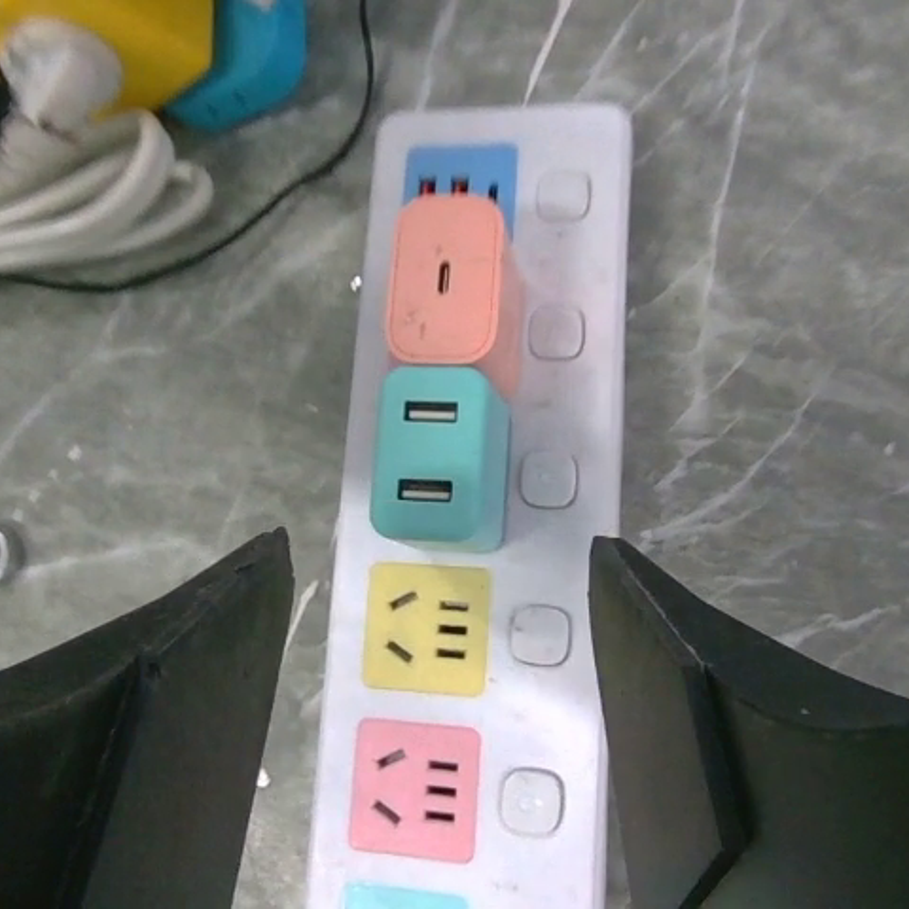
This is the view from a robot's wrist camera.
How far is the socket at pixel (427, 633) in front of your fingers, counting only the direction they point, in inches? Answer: 0.9 inches
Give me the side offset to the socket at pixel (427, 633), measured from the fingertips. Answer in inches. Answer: left by 0.3 inches
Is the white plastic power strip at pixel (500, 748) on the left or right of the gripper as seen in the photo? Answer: right
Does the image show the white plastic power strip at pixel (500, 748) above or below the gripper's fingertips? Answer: below
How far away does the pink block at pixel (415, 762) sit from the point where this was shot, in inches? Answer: 8.6 inches
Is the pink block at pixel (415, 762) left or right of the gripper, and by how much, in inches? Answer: left by 0.4 inches
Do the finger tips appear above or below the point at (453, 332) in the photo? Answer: below
